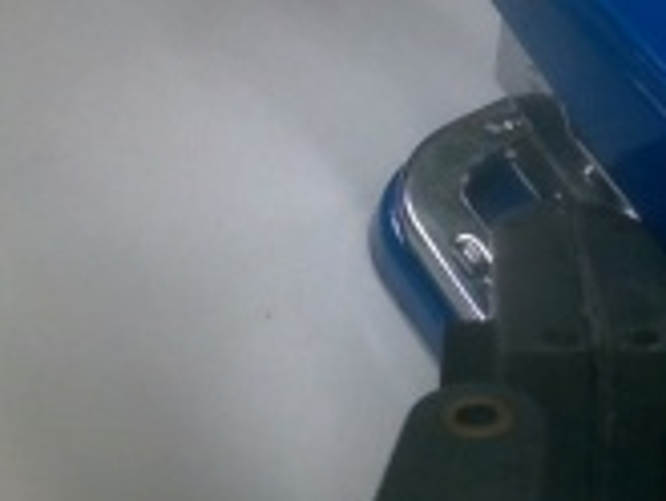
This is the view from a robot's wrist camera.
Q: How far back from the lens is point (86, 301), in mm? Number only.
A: 139
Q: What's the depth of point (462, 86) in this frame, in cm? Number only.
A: 15.7
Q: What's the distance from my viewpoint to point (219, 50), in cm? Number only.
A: 16.6
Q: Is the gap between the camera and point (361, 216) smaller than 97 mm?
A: no
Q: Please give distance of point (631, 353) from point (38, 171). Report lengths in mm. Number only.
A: 112
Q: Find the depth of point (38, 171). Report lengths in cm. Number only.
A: 15.3
